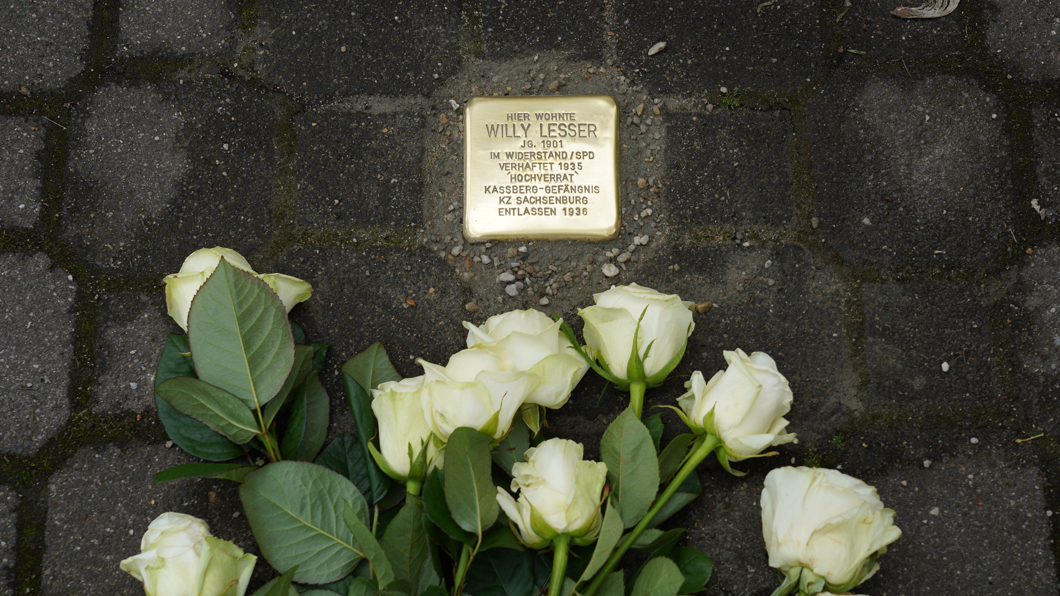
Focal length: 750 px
Q: how far away is the gray paving stone at (174, 178) from point (324, 51)
(A) 35 mm (B) 18 mm (C) 130 mm (D) 68 mm
A: C
Q: Based on this photo, what's the distance between the green rose leaf at (241, 336) and the golden square plate at (542, 168)?
(A) 209 mm (B) 121 mm
A: A
Q: What's nearer the camera in this picture, the gray paving stone at (174, 178) or the white rose at (207, 268)?
(A) the white rose (B) the gray paving stone
A: A
Q: What depth does the camera see the golden square plate at (542, 168) at?
(A) 287 mm (B) 102 mm (C) 482 mm (D) 171 mm
A: C
Q: Find the depth of the green rose leaf at (241, 336).
(A) 789 mm (B) 563 mm (C) 1104 mm (D) 402 mm
A: D
Q: Camera distance of point (972, 236)?
(A) 235 mm (B) 115 mm (C) 482 mm
A: C
